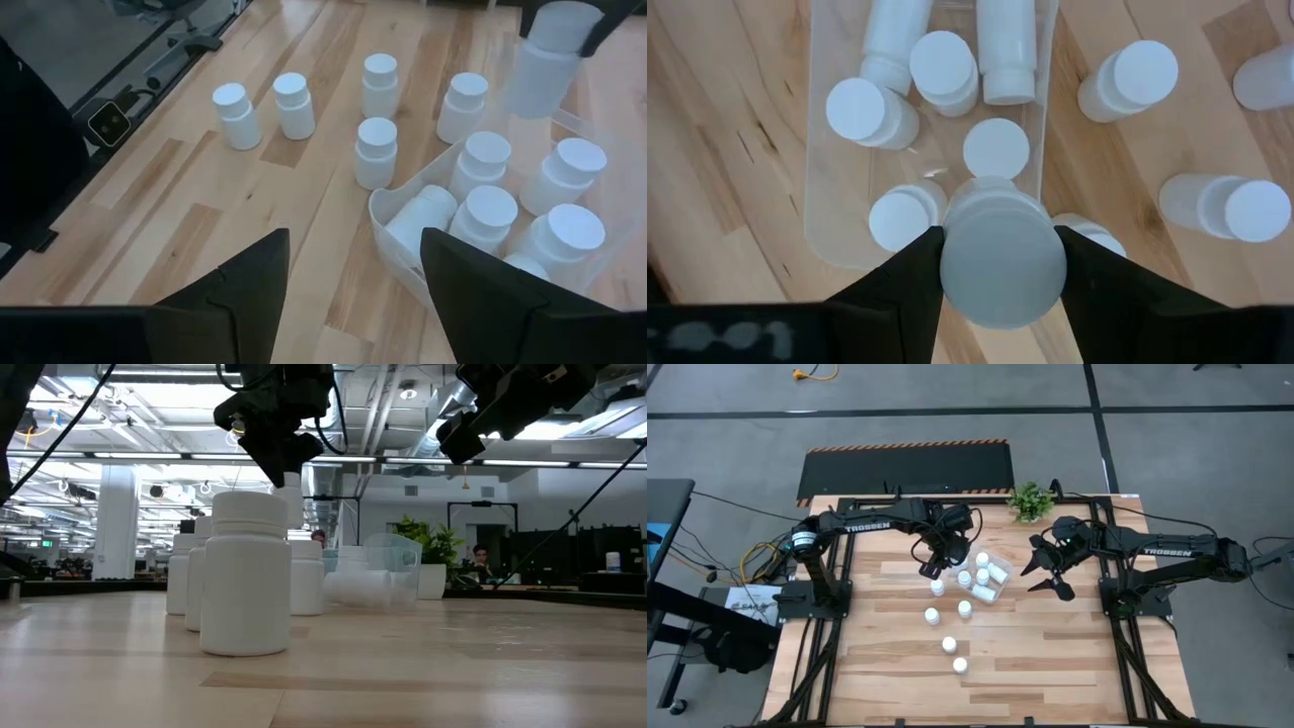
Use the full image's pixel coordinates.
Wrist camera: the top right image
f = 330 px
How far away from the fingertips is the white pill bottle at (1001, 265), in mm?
22mm
